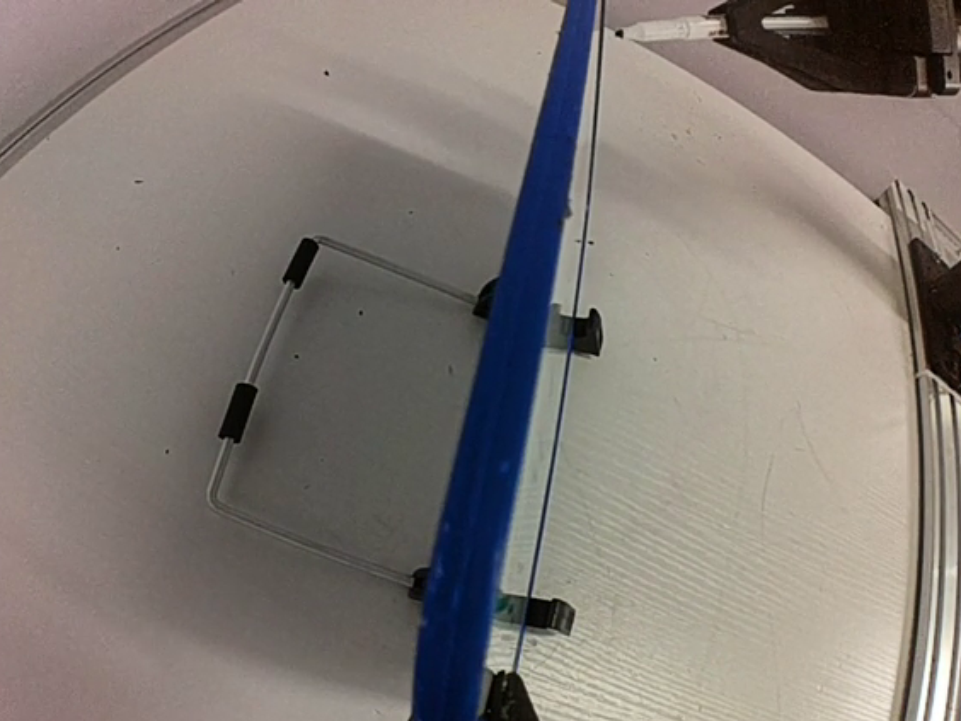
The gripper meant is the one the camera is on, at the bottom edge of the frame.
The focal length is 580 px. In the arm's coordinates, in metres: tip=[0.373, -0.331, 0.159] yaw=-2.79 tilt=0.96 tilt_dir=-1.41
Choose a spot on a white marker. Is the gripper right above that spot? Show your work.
White marker: pixel (699, 26)
Spot straight below the gripper: (388, 686)
Gap right in the image ~ 0.084 m
Gap up in the image ~ 0.224 m
Image right, in the arm's axes = (cos(yaw), sin(yaw)) = (cos(-2.79), sin(-2.79)) = (-0.939, -0.344)
Image up, in the arm's axes = (-sin(yaw), cos(yaw)) = (0.344, -0.939)
Move = gap right * image right + gap up * image up = 0.084 * (-0.939, -0.344) + 0.224 * (0.344, -0.939) = (-0.002, -0.239) m
Goal = tip + move = (0.373, -0.331) + (-0.002, -0.239) = (0.371, -0.570) m
Length of the move = sqrt((-0.002)**2 + (-0.239)**2) = 0.239 m
Lined up (within 0.02 m)? 0.239 >= 0.02, so no
